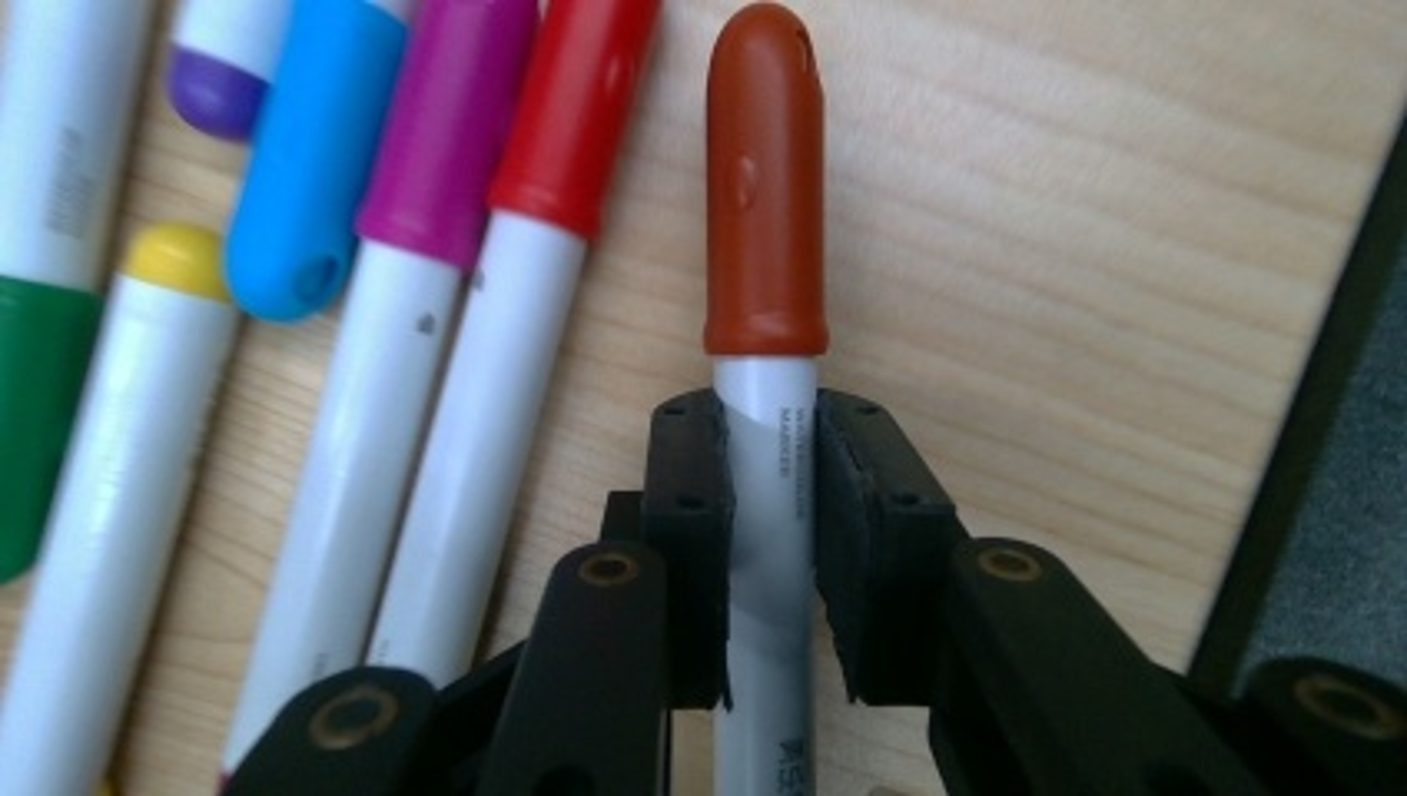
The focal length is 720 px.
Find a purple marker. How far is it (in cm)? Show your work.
Pixel: (227, 41)
Edges: (173, 49), (269, 73)
Span in the image = √((269 − 173)² + (73 − 49)²) = 99 px
True span ≈ 1.3 cm
Distance = focal length × true span ÷ span in the image = 720 × 1.3 ÷ 99 = 9.5 cm
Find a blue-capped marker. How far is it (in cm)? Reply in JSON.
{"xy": [290, 243], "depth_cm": 10.2}
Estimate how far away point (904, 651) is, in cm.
7.4
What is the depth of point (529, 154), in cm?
10.2
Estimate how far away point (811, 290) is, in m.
0.085
